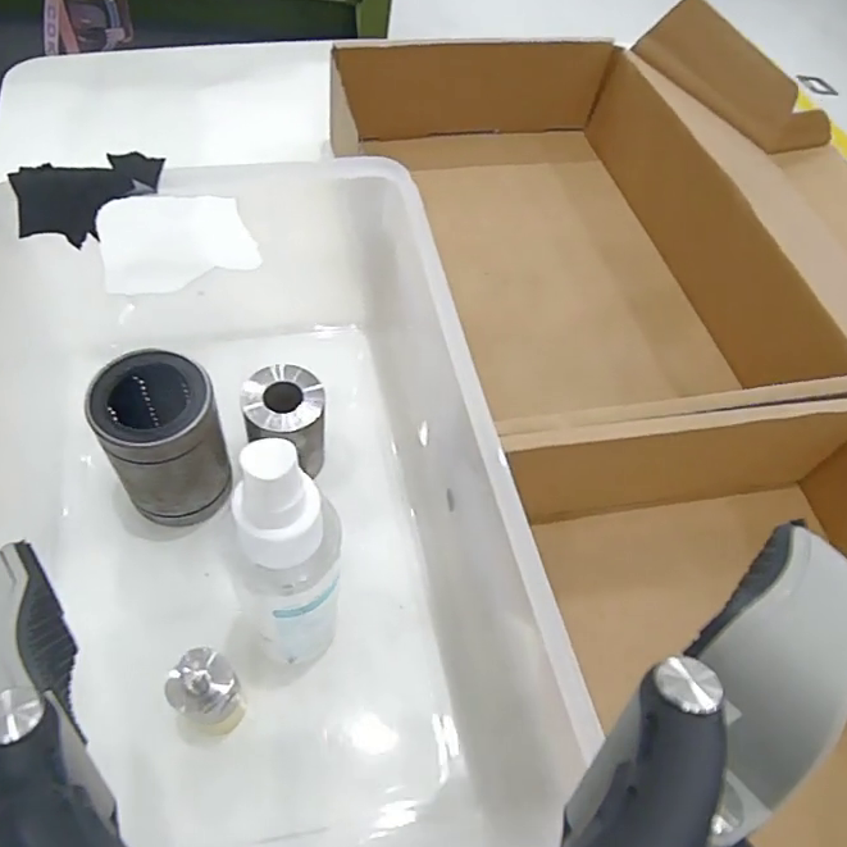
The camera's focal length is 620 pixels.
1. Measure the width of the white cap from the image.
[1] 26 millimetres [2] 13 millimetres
1
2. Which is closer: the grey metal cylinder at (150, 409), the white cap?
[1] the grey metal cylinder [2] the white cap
2
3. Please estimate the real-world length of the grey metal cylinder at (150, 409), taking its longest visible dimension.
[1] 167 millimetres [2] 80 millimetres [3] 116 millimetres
2
